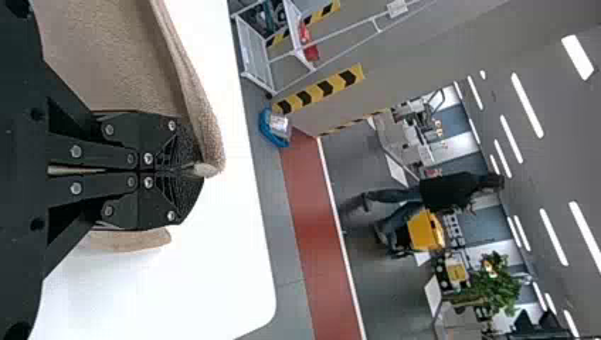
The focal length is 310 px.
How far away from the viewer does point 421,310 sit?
5092 millimetres

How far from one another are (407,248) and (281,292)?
3.11m

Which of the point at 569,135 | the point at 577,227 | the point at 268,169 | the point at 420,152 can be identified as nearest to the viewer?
the point at 268,169

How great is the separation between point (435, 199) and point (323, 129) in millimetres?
1880

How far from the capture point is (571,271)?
626.8cm

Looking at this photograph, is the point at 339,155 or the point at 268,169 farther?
the point at 339,155

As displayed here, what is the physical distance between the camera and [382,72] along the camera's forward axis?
7.446ft

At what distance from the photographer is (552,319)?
4876 millimetres

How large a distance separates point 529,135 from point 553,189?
3.673ft

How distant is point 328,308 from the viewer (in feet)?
7.68

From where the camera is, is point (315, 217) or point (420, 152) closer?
point (315, 217)

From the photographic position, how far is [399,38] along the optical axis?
2113 mm

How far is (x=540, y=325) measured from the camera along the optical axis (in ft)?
16.06

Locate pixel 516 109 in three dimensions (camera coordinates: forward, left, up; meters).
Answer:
(6.212, -4.307, 1.202)

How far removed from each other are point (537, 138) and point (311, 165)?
16.251ft

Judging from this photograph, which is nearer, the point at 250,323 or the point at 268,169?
the point at 250,323

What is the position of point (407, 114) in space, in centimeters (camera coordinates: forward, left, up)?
(911.9, -303.7, 162.5)

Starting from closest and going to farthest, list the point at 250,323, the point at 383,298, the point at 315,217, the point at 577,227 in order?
the point at 250,323 → the point at 315,217 → the point at 383,298 → the point at 577,227

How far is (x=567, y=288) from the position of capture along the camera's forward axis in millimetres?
7008

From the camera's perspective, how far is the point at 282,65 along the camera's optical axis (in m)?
2.57

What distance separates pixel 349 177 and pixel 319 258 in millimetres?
1602

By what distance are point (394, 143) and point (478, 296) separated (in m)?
4.14

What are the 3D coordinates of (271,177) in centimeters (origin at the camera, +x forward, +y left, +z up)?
(221.0, 24.2, -6.5)
